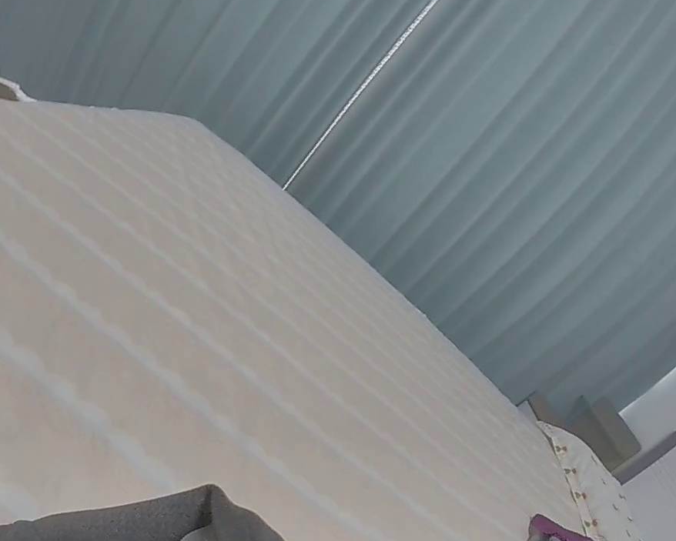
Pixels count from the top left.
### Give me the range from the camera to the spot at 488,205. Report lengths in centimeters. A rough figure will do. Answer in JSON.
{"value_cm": 141}

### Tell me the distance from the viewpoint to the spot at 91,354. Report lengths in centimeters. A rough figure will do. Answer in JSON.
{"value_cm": 24}

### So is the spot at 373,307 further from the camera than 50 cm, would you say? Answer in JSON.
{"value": true}

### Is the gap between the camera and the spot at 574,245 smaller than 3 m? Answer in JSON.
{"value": true}

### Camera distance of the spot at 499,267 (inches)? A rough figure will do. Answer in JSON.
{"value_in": 58}

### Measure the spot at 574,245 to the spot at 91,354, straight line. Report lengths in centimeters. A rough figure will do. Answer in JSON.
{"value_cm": 158}

